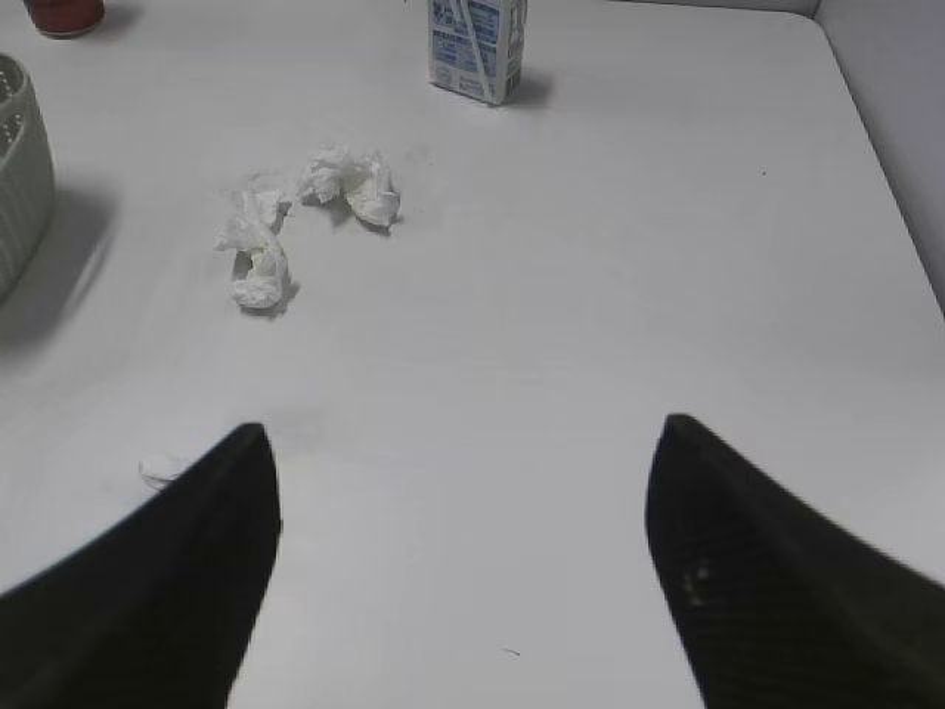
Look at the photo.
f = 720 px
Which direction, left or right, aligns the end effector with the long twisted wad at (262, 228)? Left
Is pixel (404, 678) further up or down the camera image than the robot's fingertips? Down
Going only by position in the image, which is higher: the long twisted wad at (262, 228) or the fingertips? The long twisted wad at (262, 228)
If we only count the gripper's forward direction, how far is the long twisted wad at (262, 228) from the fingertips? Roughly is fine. Approximately 35 cm
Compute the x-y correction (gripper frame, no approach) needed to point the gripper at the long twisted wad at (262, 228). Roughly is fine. 12 cm to the left, 6 cm down
